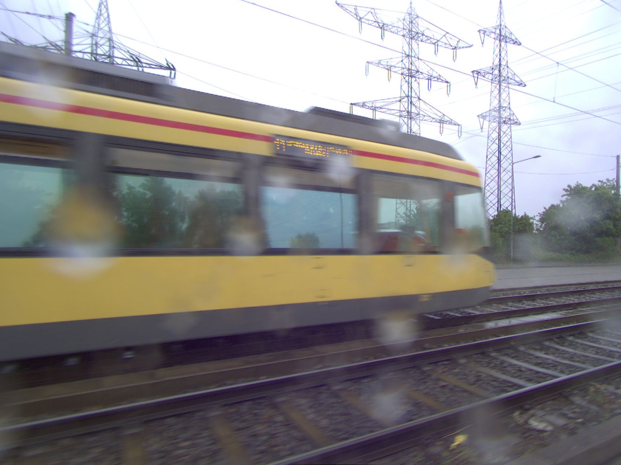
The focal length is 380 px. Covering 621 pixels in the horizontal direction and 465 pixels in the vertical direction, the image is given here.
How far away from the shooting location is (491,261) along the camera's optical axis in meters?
7.27

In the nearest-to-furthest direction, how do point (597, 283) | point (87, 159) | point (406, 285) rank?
point (87, 159)
point (406, 285)
point (597, 283)

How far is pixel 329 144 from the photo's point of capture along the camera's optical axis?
18.4 feet

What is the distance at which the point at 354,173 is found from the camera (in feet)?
19.0

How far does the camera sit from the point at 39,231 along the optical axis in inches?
161

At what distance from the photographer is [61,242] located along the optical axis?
4.12m

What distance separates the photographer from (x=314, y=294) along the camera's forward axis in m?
5.41

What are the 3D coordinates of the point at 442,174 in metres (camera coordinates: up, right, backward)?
(1.00, 2.36, -6.66)

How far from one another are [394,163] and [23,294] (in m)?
5.03

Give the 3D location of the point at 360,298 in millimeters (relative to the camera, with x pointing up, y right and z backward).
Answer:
(-965, 770, -5768)

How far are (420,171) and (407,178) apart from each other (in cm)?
36

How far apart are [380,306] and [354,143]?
97.6 inches

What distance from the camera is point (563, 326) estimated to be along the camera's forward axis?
6.66 m

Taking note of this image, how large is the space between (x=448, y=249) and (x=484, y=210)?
131 cm

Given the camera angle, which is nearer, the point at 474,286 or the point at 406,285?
the point at 406,285

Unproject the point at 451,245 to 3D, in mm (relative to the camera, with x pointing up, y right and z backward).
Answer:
(-227, 2550, -6704)

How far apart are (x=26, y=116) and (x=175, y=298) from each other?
7.58ft

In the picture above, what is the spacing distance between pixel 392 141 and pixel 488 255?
9.59 feet

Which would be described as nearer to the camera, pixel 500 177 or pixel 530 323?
pixel 530 323

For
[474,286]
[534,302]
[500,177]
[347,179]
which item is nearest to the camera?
[347,179]

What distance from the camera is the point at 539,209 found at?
3988 cm

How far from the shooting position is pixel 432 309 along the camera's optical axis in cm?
642

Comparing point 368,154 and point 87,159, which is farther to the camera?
point 368,154
